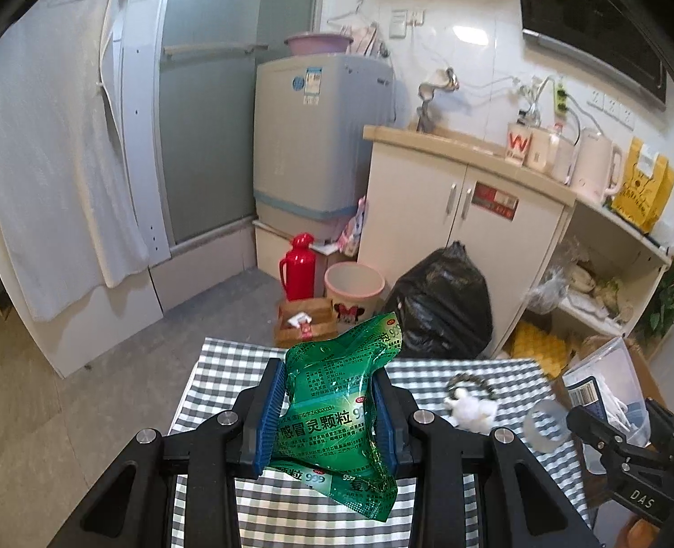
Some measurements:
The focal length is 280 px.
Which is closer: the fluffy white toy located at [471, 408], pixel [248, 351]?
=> The nearer one is the fluffy white toy located at [471, 408].
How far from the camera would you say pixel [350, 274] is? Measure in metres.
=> Around 1.170 metres.
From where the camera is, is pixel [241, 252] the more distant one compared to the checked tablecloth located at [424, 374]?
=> Yes.
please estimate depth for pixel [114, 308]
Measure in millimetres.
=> The depth is 868 millimetres.
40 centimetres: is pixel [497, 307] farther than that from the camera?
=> Yes.
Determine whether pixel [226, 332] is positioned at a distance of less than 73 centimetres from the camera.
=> No.
